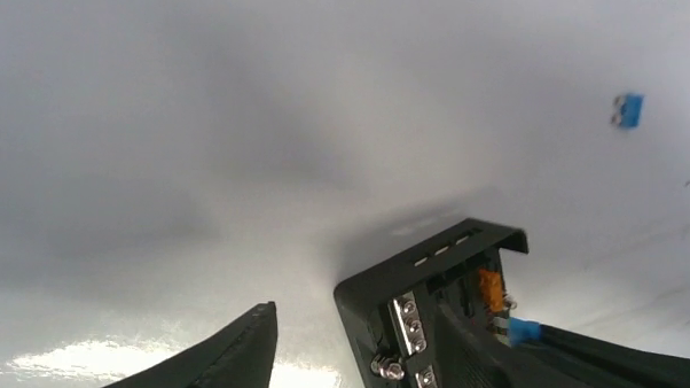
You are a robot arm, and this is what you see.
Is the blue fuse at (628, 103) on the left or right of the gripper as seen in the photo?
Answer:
Right
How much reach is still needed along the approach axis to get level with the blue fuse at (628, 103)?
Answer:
15.3cm
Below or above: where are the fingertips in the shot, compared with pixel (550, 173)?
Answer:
Below
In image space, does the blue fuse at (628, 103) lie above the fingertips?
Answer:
Yes
